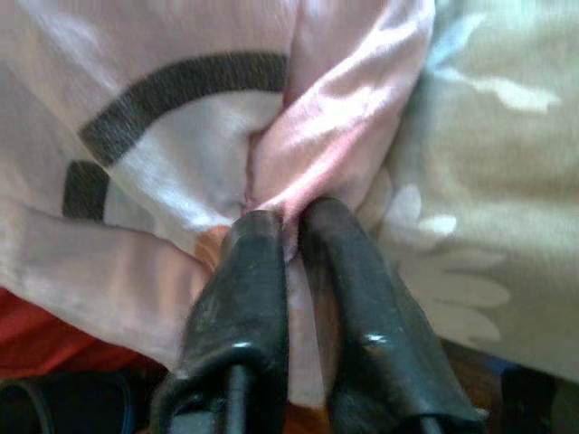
Operator: What's the range from the camera to the quilt located at (299, 172)?
Robot: Around 92 millimeters.
Operator: Does the spot at pixel (422, 206) sit beyond the 81 millimeters mark from the camera? True or false?
Robot: True.
Operator: Is the distance from the camera to the spot at pixel (286, 239) smaller than the distance from the camera to the spot at pixel (190, 285)? True or false?
Robot: True.
Operator: Next: the spot at pixel (52, 259) or the spot at pixel (467, 218), which is closer to the camera?
Robot: The spot at pixel (467, 218).
Operator: How far away from the viewer does the spot at pixel (393, 134) sit?
Robot: Around 100 millimeters.
